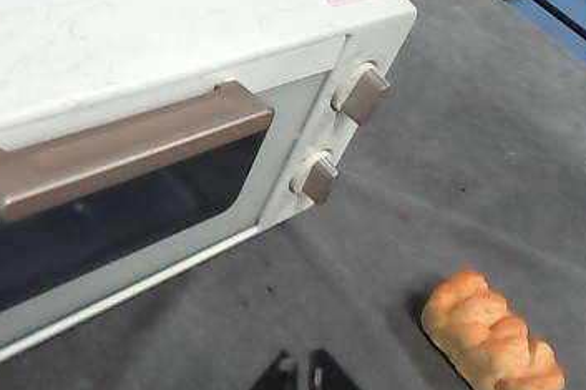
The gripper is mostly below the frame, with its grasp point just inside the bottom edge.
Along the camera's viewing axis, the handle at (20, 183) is 26.6 centimeters out.
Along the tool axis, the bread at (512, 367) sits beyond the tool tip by 32.4 centimeters.
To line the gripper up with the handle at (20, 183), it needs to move 10.1 centimeters left.
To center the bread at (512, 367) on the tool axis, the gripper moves 13.7 centimeters right and 21.3 centimeters down.
